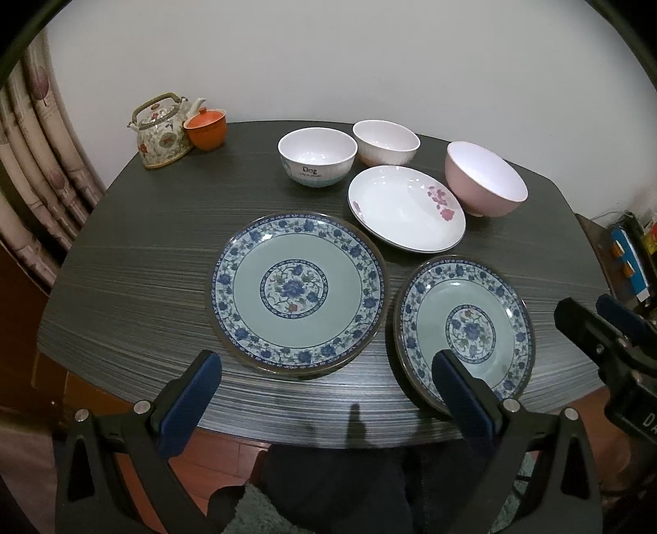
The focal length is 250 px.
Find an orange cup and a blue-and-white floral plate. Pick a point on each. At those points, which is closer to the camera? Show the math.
Orange cup: at (206, 128), depth ≈ 36.3 cm
Blue-and-white floral plate: at (299, 297), depth ≈ 26.5 cm
Comparison: 26.5 < 36.3
Answer: blue-and-white floral plate
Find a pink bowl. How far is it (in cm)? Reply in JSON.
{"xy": [468, 164], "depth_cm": 36.1}
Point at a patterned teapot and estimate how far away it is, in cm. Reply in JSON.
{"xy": [163, 139], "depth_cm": 35.4}
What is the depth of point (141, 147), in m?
0.351
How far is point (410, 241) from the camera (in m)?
0.314
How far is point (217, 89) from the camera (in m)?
0.407
